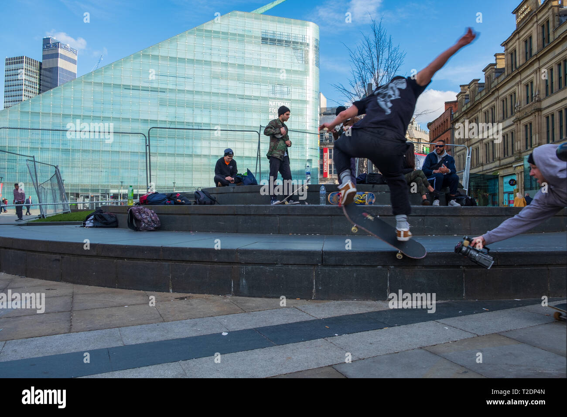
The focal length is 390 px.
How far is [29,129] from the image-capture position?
14250 millimetres

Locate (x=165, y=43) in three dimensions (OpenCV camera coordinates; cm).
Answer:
(-1873, -2631, 6216)

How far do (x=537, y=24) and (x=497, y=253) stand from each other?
45.1m

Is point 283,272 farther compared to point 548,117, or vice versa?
point 548,117

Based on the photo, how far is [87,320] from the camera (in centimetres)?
407

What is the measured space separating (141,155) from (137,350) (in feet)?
36.2

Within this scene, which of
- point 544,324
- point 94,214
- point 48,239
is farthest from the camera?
point 94,214

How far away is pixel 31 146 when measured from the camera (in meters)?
13.7

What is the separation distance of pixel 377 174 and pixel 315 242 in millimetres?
4380

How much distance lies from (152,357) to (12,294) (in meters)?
3.46

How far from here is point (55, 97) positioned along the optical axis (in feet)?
169

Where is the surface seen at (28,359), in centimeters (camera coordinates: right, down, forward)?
(-198, 117, 302)

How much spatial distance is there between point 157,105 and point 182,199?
49.0 meters

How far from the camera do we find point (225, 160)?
1050 centimetres

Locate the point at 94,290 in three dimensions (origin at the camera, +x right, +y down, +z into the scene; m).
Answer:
(-2.62, 1.14, 5.42)

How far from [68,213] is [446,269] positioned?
1343 cm

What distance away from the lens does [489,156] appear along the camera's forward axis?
2099 inches

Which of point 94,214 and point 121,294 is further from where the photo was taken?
point 94,214

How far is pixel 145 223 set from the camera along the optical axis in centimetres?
771

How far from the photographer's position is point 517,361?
267 cm

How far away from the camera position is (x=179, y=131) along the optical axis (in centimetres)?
1575
